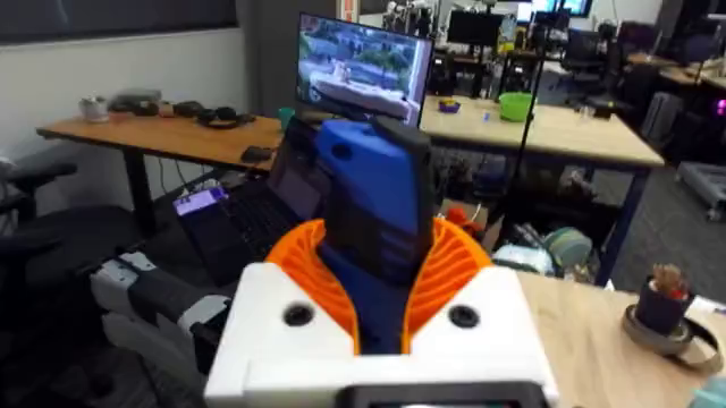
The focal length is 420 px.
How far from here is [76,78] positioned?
6.905 feet

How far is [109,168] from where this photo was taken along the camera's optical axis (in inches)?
93.84

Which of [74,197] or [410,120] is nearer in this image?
[410,120]

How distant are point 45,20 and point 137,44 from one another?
0.497 meters

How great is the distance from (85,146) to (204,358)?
2.263 meters

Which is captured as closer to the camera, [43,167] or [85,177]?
[43,167]

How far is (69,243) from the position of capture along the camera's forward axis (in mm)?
1571

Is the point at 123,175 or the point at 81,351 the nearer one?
the point at 81,351

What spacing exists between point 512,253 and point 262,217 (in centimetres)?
62.6

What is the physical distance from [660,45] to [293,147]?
6704 millimetres

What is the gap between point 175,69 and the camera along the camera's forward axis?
2694mm

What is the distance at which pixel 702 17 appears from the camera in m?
5.361

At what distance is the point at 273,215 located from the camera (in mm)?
1060

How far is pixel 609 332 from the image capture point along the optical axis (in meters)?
0.766

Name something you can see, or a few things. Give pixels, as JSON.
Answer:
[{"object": "screwdriver", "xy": [369, 198]}]

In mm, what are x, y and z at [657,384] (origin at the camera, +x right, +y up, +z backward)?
(465, -301, -665)

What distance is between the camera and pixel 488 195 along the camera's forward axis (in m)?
2.716

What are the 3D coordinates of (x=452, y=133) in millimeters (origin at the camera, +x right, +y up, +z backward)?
(447, 346, -2209)
